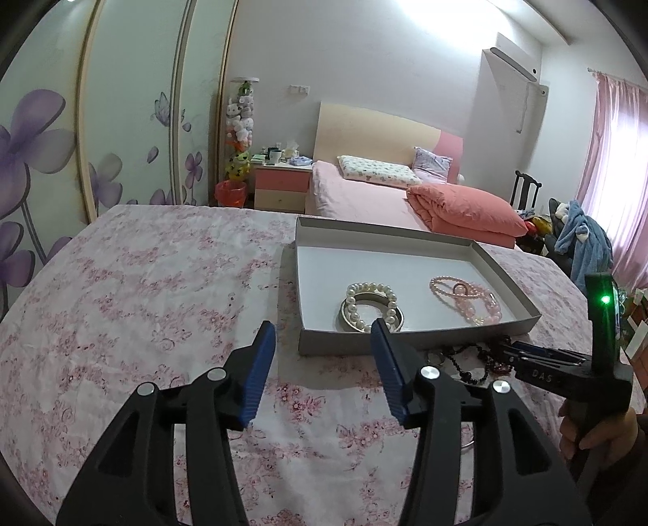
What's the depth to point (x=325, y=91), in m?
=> 1.825 m.
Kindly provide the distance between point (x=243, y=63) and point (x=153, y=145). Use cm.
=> 129.1 cm.
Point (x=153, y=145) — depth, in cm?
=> 98.7 cm.
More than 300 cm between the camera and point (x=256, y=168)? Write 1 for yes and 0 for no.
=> 0
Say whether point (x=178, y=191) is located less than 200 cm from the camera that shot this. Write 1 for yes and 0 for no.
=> 1
